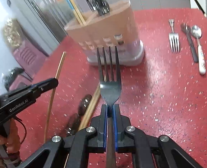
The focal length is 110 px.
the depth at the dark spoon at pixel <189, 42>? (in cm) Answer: approx. 20.0 cm
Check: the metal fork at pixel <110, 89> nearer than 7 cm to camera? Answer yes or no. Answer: no
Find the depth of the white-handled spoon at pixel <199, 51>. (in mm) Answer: approx. 168 mm
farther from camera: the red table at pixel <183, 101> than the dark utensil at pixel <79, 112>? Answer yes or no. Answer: no
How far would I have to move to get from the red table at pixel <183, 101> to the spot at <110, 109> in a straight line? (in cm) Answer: approx. 13.0 cm
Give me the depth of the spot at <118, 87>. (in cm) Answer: approx. 13.9 cm
